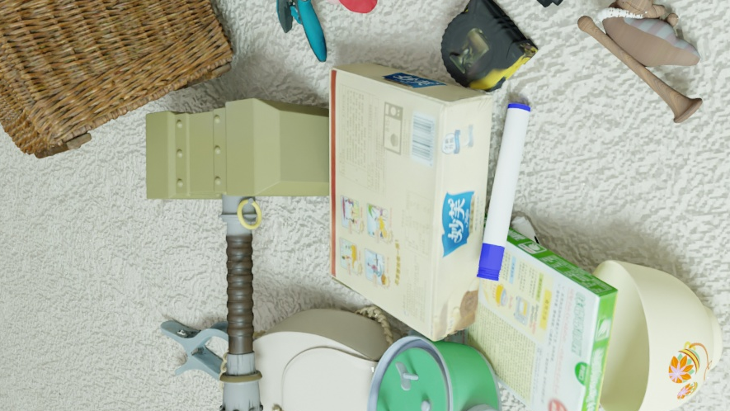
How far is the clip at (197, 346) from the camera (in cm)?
93.8
